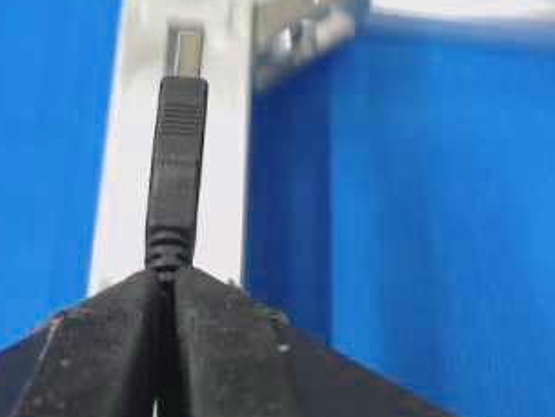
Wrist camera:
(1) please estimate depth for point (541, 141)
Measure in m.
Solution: About 0.289 m.
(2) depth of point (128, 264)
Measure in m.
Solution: About 0.230 m.
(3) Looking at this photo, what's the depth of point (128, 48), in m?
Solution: About 0.257 m.
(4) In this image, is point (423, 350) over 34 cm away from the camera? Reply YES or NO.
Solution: NO.
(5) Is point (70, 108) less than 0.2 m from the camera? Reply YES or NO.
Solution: NO.
